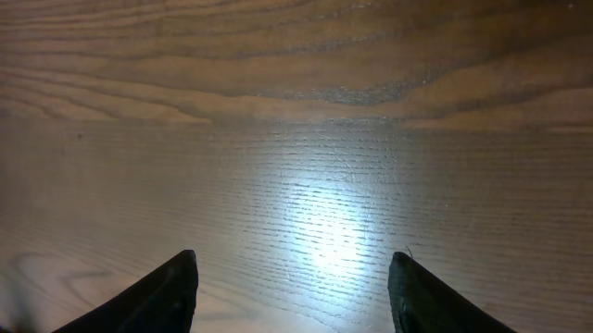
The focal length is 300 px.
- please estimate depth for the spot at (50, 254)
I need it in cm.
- 38.9 centimetres
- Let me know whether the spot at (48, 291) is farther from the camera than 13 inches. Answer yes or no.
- Yes
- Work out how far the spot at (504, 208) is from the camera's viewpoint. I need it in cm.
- 17.8 centimetres
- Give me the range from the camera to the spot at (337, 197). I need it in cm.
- 21.6 centimetres
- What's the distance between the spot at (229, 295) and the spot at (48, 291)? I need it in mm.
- 320 millimetres
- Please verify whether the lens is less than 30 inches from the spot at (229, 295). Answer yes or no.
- Yes
